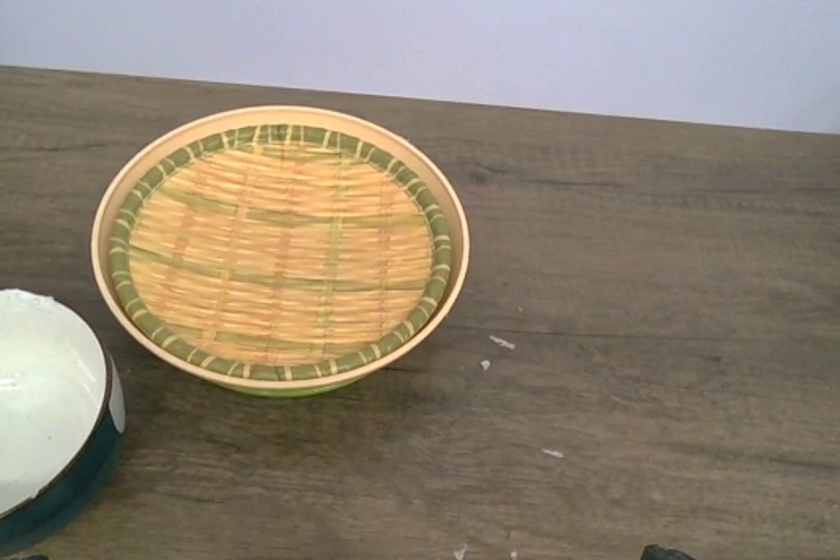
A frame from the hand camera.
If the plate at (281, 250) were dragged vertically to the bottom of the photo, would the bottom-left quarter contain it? Yes
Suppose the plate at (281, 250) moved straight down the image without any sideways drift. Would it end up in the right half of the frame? No
